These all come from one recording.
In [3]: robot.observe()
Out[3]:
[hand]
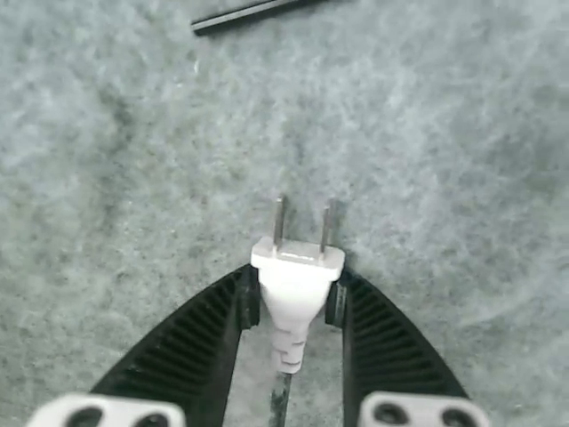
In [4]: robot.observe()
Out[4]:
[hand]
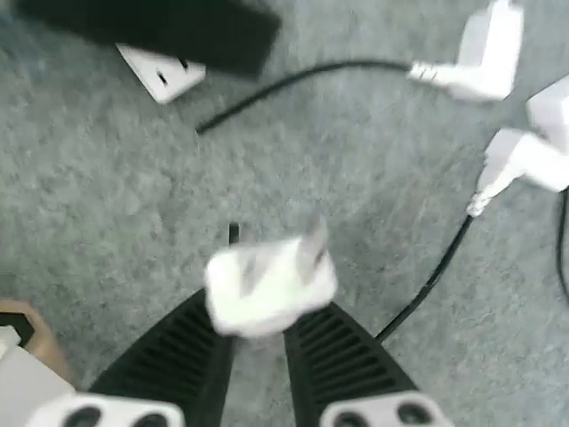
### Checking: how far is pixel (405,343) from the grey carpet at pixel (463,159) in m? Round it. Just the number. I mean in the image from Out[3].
0.05

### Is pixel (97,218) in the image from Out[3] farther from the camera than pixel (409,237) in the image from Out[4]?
no

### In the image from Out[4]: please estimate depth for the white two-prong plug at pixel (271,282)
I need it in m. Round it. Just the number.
0.11

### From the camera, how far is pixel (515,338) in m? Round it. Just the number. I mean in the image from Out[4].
0.32

